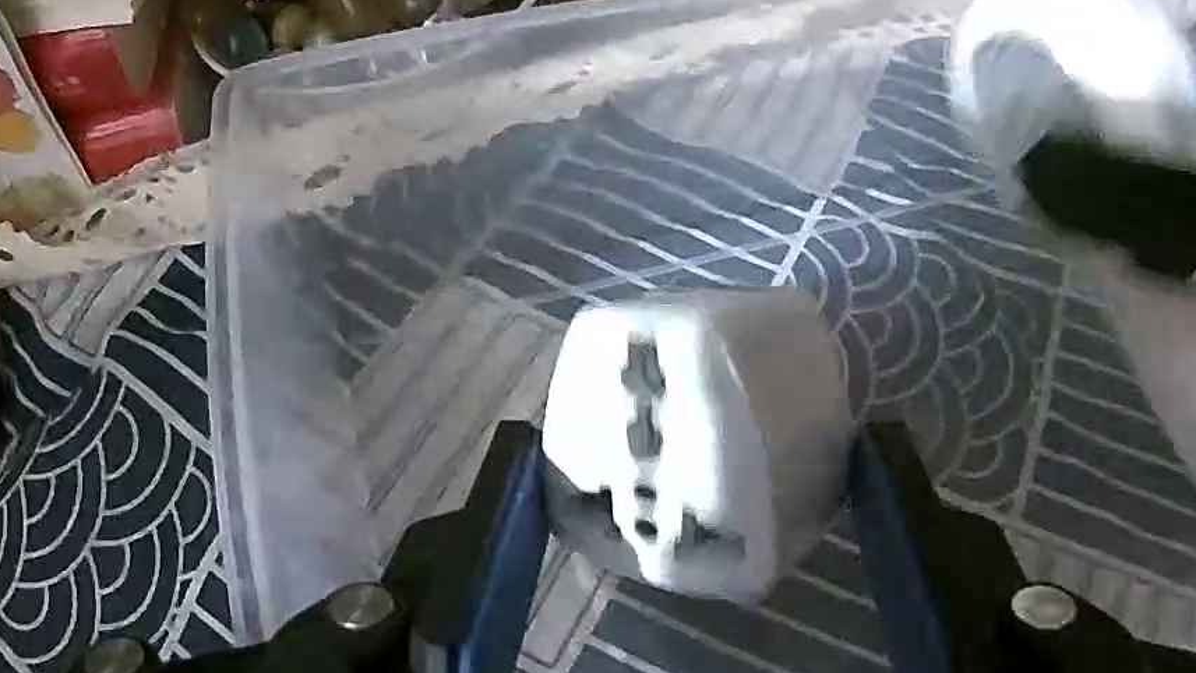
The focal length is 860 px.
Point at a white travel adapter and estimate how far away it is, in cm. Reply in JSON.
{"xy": [692, 458], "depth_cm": 9.4}
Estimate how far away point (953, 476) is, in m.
0.18
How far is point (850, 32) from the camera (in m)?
0.27
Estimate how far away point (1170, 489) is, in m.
0.18
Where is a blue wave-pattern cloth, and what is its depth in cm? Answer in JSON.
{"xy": [64, 528], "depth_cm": 14.4}
